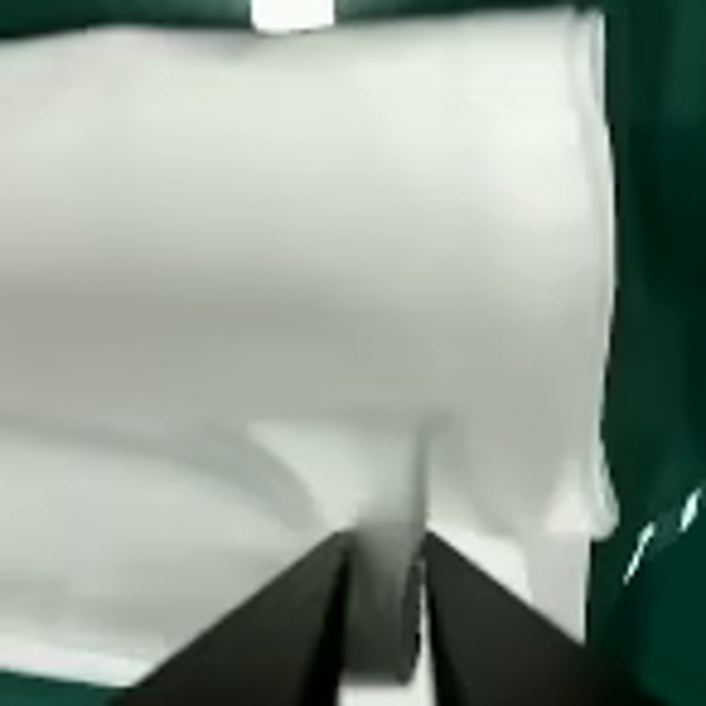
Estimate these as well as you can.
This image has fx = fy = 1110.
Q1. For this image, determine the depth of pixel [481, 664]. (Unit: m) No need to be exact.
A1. roughly 0.13 m

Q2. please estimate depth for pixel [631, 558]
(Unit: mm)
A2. roughly 259 mm

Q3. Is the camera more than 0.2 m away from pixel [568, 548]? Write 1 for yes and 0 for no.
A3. 1

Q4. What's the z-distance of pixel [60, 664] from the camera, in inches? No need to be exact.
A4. roughly 12 in

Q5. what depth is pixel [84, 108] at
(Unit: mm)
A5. roughly 249 mm

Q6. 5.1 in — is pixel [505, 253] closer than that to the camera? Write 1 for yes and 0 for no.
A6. 0

